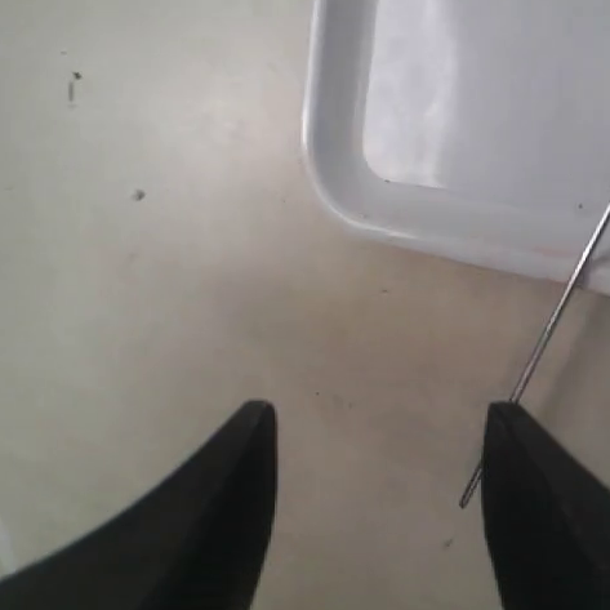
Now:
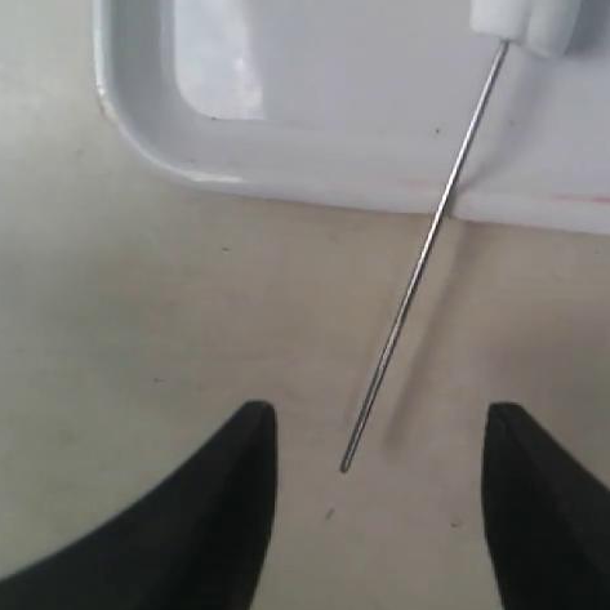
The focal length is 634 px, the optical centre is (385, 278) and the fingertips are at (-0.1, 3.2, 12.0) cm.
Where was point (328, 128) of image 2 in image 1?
[483, 197]
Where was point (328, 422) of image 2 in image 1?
[455, 459]
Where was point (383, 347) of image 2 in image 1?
[510, 396]
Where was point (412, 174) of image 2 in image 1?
[552, 244]
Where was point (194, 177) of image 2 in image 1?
[366, 230]
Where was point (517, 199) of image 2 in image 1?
out of view
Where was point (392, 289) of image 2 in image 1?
[522, 347]
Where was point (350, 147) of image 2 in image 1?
[499, 215]
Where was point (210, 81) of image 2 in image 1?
[389, 151]
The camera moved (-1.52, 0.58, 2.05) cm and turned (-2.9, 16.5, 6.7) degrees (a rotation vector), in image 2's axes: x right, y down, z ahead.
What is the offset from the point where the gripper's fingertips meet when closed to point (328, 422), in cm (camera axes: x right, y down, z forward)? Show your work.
Match in image 1: (455, 459)
Lens distortion: small
Without the rotation = (455, 459) rotated by (2.9, -16.5, -6.7) degrees = (290, 427)
Disparity in x = 290 - 328 = -38 px
Pixels from centre = 290 - 385 = -95 px
Depth = (focal length * move right - pixels from centre * move ahead) / disparity = (634 * (-1.52) - (-95) * 2.05) / (-38) = (-963.68 - (-194.75)) / (-38) = -768.93 / (-38) = 20.2 cm
Right of the camera = (x - centre x) * depth / focal length = (328 - 385) * 20.2 / 634 = -1.8 cm
Down from the camera = (y - centre y) * depth / focal length = (422 - 278) * 20.2 / 634 = 4.6 cm
Offset = (right, down, depth) - fingertips = (-1.8, 4.6, 20.2) - (-0.1, 3.2, 12.0) = (-1.7, 1.4, 8.2) cm
Would the fingertips close on that exact spot? no
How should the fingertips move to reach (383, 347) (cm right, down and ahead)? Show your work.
Match in image 1: (510, 396)
Lens distortion: small
Without the rotation = (510, 396) rotated by (2.9, -16.5, -6.7) degrees = (337, 357)
Disparity in x = 337 - 383 = -46 px
Pixels from centre = 337 - 385 = -48 px
Depth = (focal length * move right - pixels from centre * move ahead) / disparity = (634 * (-1.52) - (-48) * 2.05) / (-46) = (-963.68 - (-98.4)) / (-46) = -865.28 / (-46) = 18.8 cm
Right of the camera = (x - centre x) * depth / focal length = (383 - 385) * 18.8 / 634 = -0.1 cm
Down from the camera = (y - centre y) * depth / focal length = (347 - 278) * 18.8 / 634 = 2.0 cm
Offset = (right, down, depth) - fingertips = (-0.1, 2.0, 18.8) - (-0.1, 3.2, 12.0) = (0.0, -1.2, 6.8) cm
Would the fingertips close on that exact spot? no
